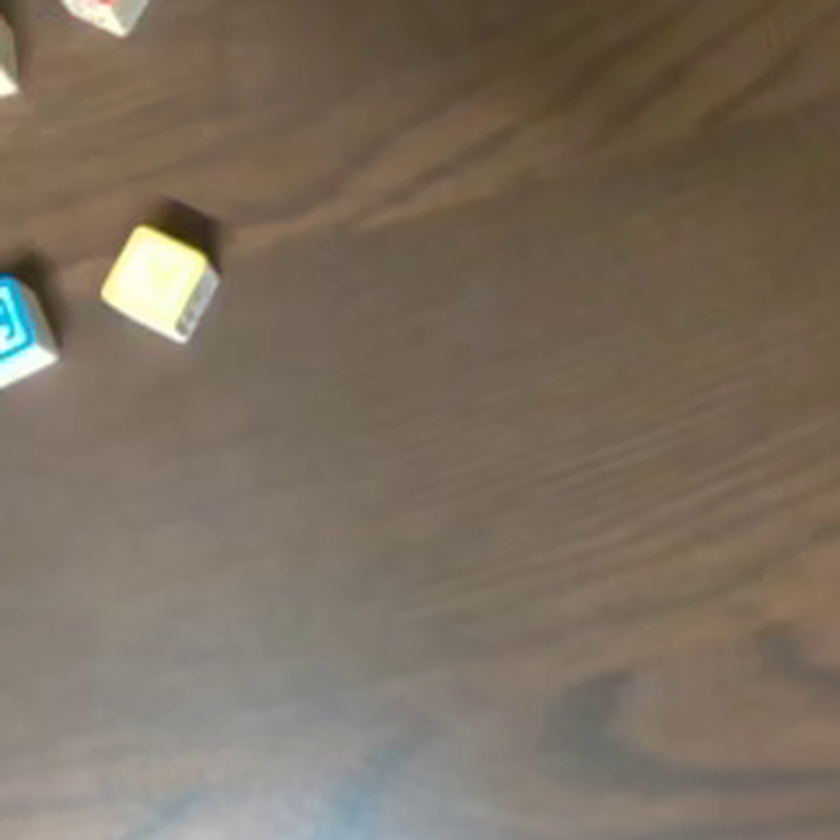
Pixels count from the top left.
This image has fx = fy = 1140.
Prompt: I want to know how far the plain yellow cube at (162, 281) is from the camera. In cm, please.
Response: It's 42.1 centimeters away.

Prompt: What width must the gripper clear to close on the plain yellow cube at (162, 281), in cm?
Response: That'd be about 3.8 centimeters.

